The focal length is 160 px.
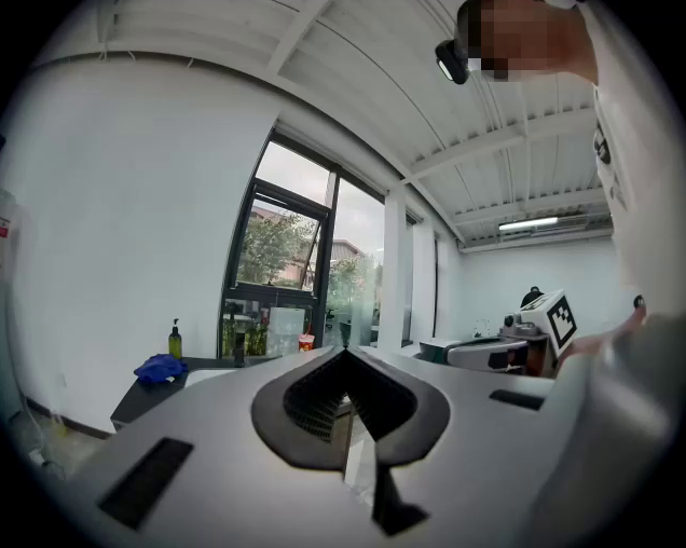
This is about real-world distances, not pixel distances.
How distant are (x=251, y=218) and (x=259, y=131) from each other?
66.8 centimetres

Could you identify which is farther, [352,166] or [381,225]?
[381,225]

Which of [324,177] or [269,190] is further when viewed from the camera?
[324,177]

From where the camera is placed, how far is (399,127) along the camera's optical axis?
130.7cm

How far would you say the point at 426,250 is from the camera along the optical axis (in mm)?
2547

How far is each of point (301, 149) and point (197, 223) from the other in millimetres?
1262

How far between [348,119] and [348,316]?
6.658 feet

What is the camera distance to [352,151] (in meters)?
1.437

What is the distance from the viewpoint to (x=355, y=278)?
74.56 inches

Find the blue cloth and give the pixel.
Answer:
(162, 370)

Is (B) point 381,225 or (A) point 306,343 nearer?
(A) point 306,343

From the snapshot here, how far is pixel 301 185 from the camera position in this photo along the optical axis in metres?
1.455

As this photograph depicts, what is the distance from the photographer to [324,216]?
1477 mm

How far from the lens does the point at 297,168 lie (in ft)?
4.664

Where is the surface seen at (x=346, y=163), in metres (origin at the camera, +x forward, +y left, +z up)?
(1.552, -0.039, 1.198)

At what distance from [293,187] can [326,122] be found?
2.303 ft

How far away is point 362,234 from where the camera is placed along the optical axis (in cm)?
198.7

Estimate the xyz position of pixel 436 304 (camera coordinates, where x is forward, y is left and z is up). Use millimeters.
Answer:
(3021, -1893, -636)
